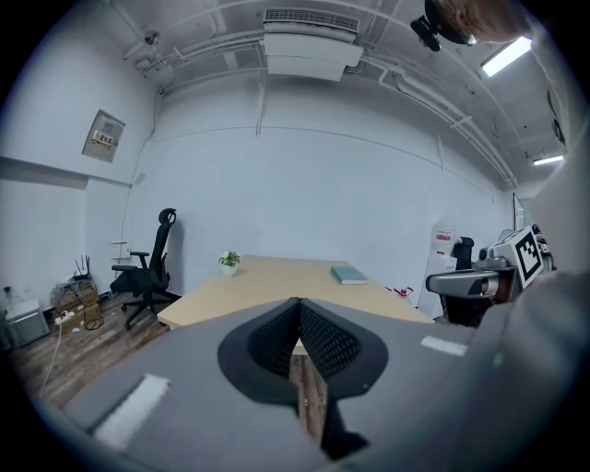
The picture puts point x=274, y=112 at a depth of 124 centimeters.
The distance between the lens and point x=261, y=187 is 129 centimeters.
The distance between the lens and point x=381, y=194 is 134 centimeters.
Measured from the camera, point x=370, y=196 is 134 centimeters away.
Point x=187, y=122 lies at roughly 119 centimeters from the camera.
